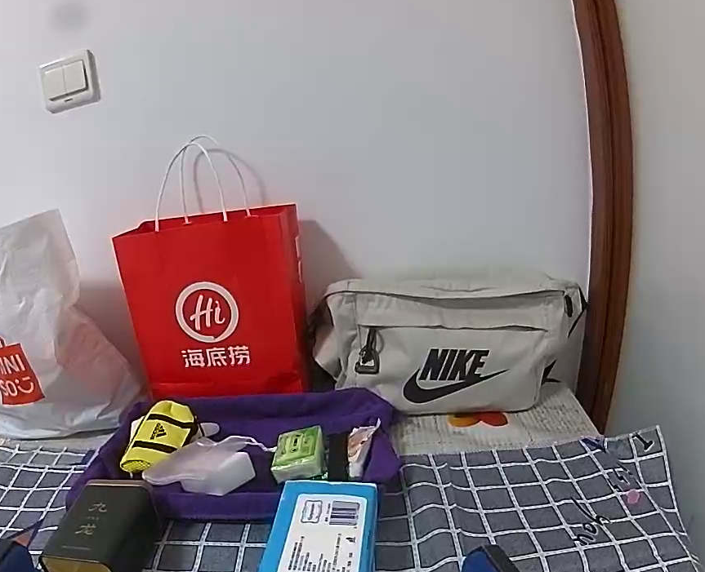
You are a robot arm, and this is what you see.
As far as I can tell, the surface at (160, 334) is 65 centimetres from the camera.
Relative to the camera, the surface at (56, 124) sits at a depth of 67 centimetres.
As for the surface at (421, 192) and the surface at (249, 292), the farther away is the surface at (421, 192).
A string stretched from the surface at (56, 124) to the surface at (664, 224) would measure 90 centimetres.
Looking through the camera, the surface at (241, 167) is about 71 centimetres away.
The camera is separated from the surface at (227, 77) by 68 centimetres.
Straight-line distance, the surface at (227, 77) to the surface at (249, 292): 32 centimetres.
